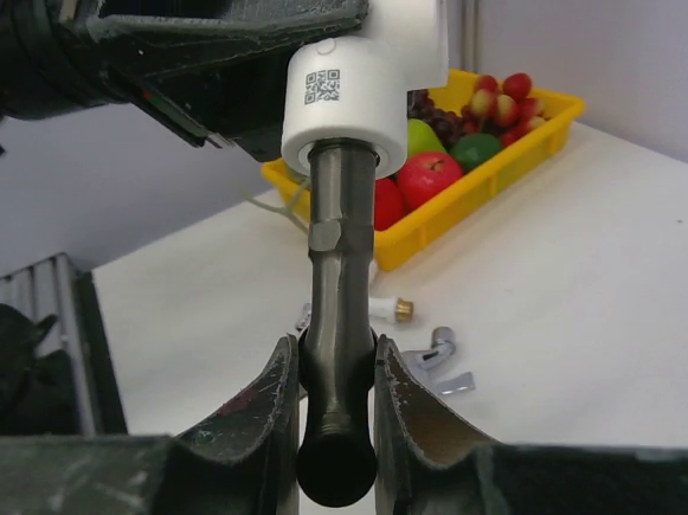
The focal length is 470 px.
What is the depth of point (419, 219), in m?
0.48
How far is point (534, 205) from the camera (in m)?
0.56
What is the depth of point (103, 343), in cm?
51.3
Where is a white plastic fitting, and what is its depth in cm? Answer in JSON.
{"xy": [348, 82], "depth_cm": 12.4}
